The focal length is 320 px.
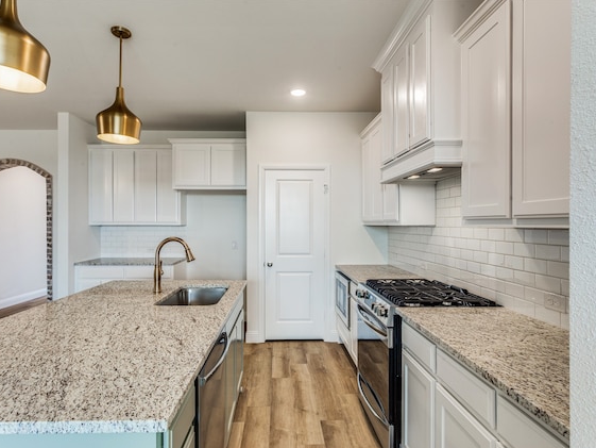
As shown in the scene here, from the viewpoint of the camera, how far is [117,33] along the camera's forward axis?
218cm

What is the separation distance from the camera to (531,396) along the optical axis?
879 mm

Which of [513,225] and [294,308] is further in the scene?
[294,308]

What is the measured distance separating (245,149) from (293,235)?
124 cm

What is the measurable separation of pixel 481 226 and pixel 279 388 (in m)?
2.01

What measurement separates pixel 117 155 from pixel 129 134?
2505 millimetres

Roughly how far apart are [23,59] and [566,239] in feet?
7.53

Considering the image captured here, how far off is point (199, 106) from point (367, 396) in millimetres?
3275

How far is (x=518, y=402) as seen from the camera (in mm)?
915

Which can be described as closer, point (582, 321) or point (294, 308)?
point (582, 321)

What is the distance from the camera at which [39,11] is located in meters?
1.96

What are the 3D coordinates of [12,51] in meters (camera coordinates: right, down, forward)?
(-1.00, -0.60, 1.10)

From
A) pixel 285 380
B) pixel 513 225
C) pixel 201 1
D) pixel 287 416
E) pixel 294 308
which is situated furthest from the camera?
pixel 294 308

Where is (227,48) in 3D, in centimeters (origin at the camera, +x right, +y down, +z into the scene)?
(-53, -132, 241)

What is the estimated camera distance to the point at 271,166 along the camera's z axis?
144 inches

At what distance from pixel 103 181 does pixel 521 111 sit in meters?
4.47

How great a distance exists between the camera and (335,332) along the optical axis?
368cm

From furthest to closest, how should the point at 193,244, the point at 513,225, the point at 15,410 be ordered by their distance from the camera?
the point at 193,244, the point at 513,225, the point at 15,410

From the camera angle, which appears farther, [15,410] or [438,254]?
[438,254]

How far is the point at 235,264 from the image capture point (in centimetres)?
455

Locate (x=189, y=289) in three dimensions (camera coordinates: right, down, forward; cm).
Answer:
(-80, 48, 233)

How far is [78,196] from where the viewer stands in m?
3.88

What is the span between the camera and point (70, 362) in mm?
1044
